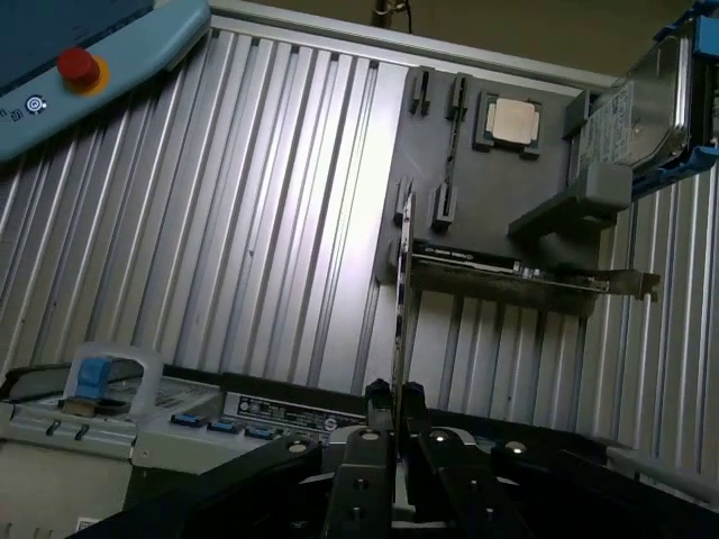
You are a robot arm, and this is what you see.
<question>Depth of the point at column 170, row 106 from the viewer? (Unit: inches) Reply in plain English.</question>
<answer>Approximately 16.5 inches.</answer>
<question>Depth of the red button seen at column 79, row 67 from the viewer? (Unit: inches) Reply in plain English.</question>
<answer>Approximately 14.2 inches.</answer>
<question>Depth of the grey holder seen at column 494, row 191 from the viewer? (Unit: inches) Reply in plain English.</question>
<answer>Approximately 16.4 inches.</answer>
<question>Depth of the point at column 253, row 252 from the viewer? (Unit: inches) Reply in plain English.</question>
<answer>Approximately 15.9 inches.</answer>
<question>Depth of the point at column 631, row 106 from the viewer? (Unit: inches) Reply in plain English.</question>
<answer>Approximately 13.0 inches.</answer>
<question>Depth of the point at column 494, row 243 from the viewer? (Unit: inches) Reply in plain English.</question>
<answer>Approximately 16.1 inches.</answer>
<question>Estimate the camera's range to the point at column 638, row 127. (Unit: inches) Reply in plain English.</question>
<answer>Estimated at 12.5 inches.</answer>
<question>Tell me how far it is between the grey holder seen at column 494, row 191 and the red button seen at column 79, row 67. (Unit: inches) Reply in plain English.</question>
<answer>About 14.7 inches, straight-line.</answer>
